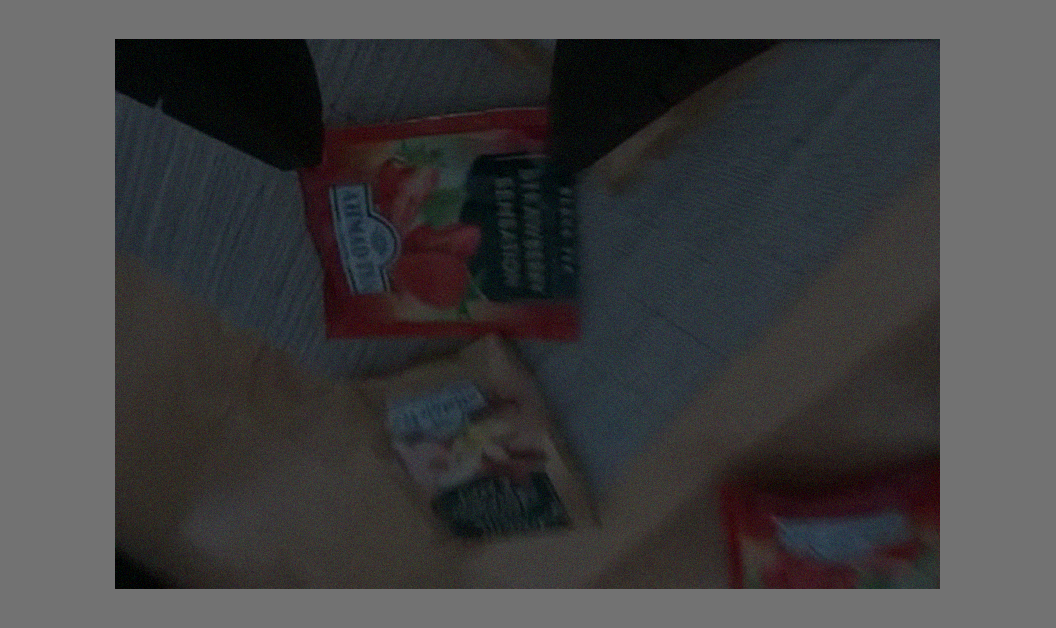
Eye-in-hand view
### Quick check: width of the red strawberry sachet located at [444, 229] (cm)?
7.4 centimeters

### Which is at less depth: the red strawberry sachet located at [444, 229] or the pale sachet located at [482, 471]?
the red strawberry sachet

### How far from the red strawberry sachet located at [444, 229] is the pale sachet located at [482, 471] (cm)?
8.5 centimeters

